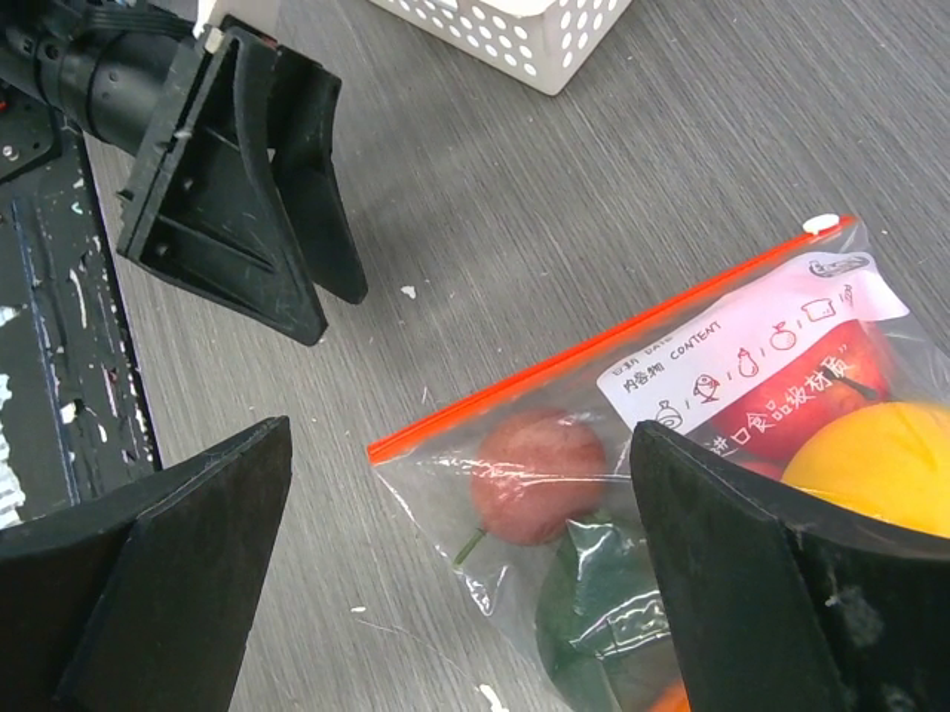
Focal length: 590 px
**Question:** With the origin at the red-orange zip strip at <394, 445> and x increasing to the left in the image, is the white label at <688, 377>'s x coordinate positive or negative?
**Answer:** Negative

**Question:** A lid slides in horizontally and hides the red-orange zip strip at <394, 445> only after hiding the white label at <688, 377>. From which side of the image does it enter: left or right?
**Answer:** Right

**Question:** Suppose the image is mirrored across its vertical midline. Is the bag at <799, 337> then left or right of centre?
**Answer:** Left

